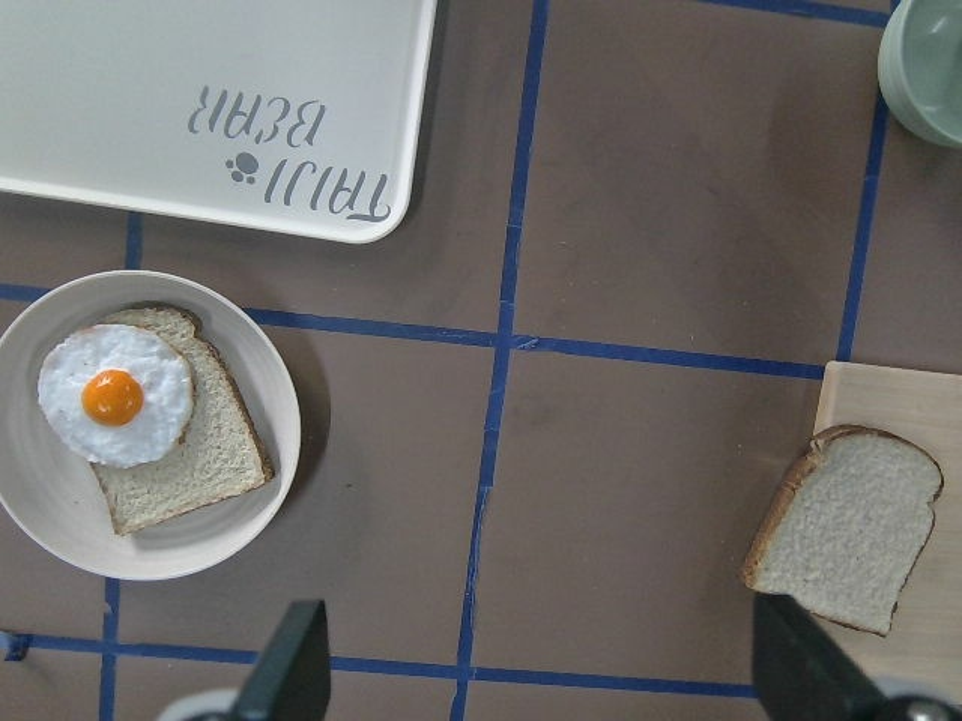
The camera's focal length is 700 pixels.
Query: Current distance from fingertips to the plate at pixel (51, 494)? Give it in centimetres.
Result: 42.0 centimeters
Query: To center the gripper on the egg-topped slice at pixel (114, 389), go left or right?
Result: left
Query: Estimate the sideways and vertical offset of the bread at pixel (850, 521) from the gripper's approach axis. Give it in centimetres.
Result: right: 23.6 centimeters, down: 8.1 centimeters
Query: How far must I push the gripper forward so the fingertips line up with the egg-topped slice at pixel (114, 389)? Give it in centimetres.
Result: 27.2 centimeters
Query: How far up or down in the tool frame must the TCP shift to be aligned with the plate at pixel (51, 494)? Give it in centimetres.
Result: down: 5.7 centimeters
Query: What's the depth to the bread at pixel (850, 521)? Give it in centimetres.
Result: 47.2 centimeters
